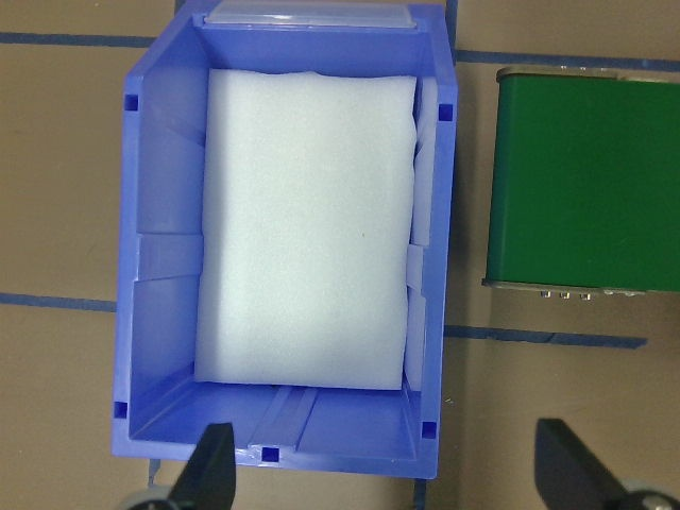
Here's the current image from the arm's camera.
Of the two, point (573, 165) and point (565, 307), the farther is point (565, 307).
The distance between the camera and point (354, 251) comes out to 389 millimeters.
From the lens, point (94, 244) is about 438 millimeters away.
Point (438, 196) and point (237, 260) differ in depth, and the closer of them is point (438, 196).
